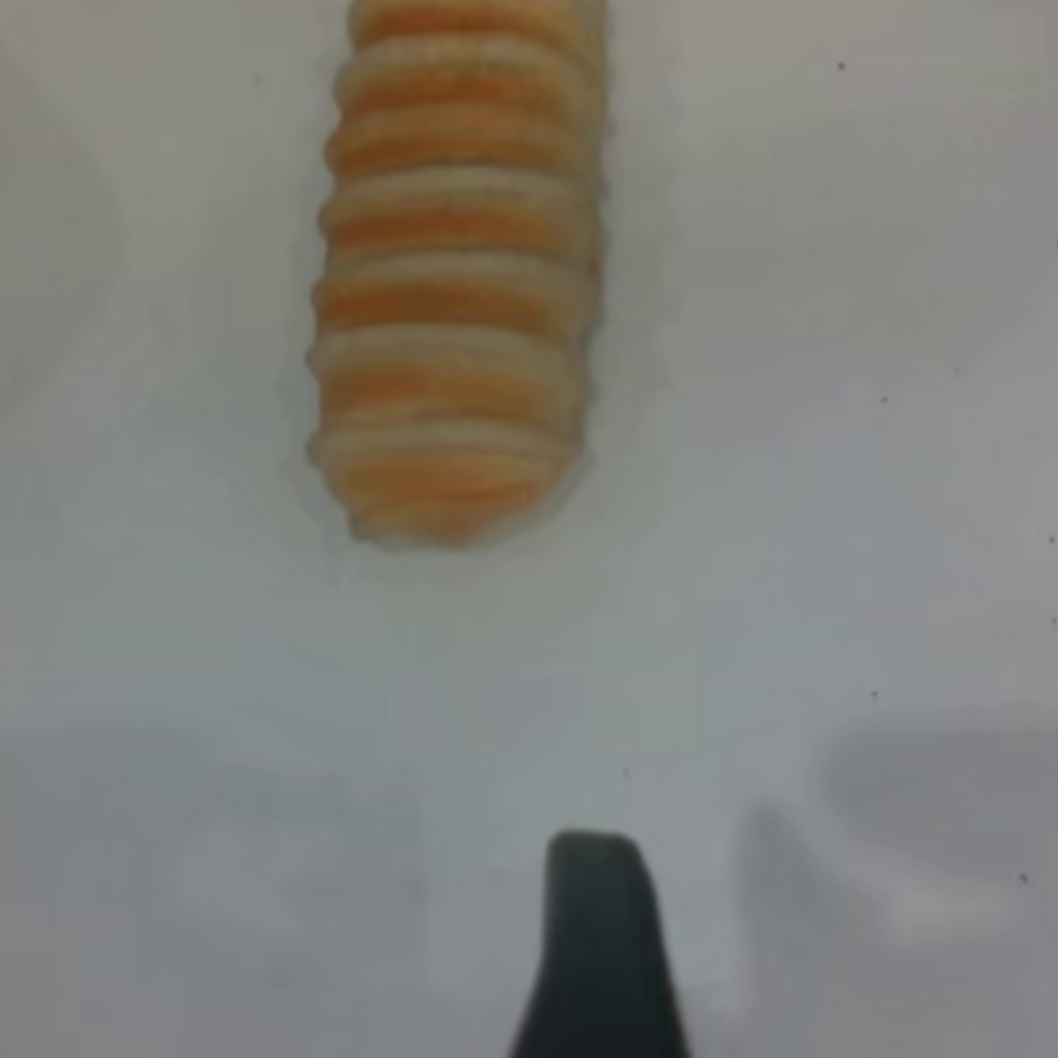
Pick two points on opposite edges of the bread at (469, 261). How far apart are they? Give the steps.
Real size ≈ 6.1 cm
Endpoints: (325, 251), (599, 270)
Apparent size = √((599 − 325)² + (270 − 251)²) = 275 px
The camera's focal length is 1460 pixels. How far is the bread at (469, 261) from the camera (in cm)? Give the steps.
Distance from the camera = focal length × real size / apparent size = 1460 × 6.1 / 275 = 32.4 cm
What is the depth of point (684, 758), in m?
0.322
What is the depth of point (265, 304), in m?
0.366
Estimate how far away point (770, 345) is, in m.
0.334
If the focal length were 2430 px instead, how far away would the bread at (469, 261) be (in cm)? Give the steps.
Distance from the camera = focal length × real size / apparent size = 2430 × 6.1 / 275 = 53.9 cm
